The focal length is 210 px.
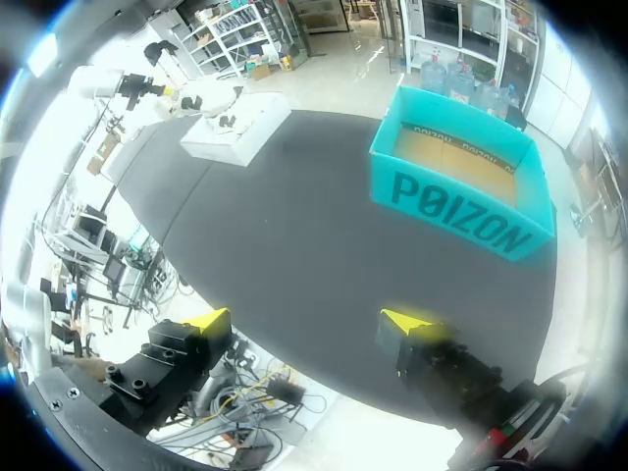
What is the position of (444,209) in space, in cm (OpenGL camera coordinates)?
(26.2, 5.4, -32.9)

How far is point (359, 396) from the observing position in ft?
1.022

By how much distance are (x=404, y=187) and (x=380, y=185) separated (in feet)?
0.180

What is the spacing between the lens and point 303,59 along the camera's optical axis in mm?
2478

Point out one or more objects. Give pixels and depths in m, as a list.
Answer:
- teal box [460, 185]: 0.257 m

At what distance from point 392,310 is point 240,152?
0.586m

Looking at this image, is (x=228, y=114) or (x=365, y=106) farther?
(x=365, y=106)

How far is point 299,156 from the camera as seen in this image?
56.9 cm

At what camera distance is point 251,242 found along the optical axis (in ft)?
1.657

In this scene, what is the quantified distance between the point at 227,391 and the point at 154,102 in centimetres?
492.5

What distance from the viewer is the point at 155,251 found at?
5.223 ft

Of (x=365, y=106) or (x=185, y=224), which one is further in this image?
(x=365, y=106)

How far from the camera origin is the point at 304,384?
2.928ft

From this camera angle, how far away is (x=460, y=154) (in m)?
0.423

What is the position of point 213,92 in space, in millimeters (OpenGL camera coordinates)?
(-257, 399, -423)

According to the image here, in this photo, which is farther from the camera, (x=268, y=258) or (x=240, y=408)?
(x=240, y=408)

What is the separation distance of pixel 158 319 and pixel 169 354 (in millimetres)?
1981

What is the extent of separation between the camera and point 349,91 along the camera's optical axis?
189.7 cm
